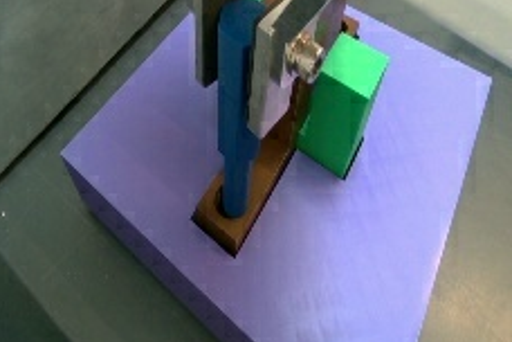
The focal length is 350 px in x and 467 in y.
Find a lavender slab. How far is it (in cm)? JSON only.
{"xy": [324, 300], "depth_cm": 19.3}
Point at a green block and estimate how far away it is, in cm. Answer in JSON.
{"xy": [346, 86], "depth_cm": 19.0}
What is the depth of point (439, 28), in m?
0.376
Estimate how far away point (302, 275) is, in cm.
20.0
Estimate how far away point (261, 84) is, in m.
0.124
